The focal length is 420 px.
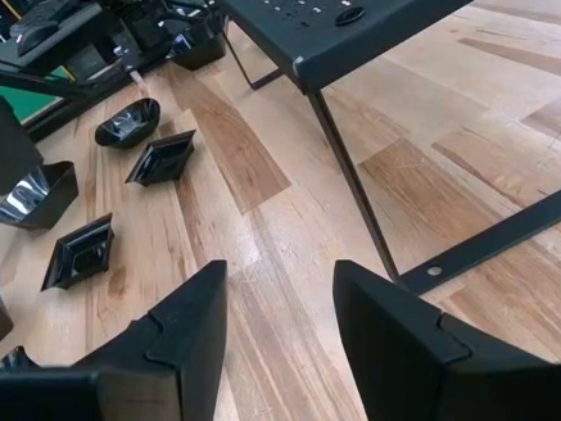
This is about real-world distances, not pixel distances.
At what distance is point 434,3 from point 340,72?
0.034m

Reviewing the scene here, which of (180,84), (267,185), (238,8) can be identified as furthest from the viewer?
(180,84)

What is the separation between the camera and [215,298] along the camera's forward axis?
81 mm

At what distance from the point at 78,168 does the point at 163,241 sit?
0.813ft

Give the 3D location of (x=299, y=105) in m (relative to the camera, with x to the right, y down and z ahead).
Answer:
(0.017, -0.096, 0.380)

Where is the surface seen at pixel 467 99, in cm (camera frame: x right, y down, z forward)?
(12.8, -7.6, 29.4)

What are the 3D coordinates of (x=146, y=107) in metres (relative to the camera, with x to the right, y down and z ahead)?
(-0.161, -0.124, 0.483)

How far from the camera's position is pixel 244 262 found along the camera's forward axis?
0.273 m

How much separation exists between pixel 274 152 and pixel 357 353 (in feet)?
0.884

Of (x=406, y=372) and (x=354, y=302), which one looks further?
(x=354, y=302)

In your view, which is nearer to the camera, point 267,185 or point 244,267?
point 244,267

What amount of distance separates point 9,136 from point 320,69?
1.780 ft

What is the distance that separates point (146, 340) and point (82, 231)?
336mm

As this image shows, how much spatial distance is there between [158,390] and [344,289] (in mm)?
55

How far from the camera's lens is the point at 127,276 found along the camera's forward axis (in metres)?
0.313

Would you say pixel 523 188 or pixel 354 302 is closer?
pixel 354 302

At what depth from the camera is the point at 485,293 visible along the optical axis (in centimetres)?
19.9

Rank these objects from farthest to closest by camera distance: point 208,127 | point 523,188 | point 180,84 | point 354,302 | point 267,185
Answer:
point 180,84
point 208,127
point 267,185
point 523,188
point 354,302

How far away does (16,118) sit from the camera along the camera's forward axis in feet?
1.767

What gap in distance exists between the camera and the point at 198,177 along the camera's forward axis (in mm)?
368

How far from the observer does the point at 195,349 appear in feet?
0.217

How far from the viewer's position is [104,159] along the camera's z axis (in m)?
0.483

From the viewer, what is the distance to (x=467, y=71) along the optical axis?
31.6 cm
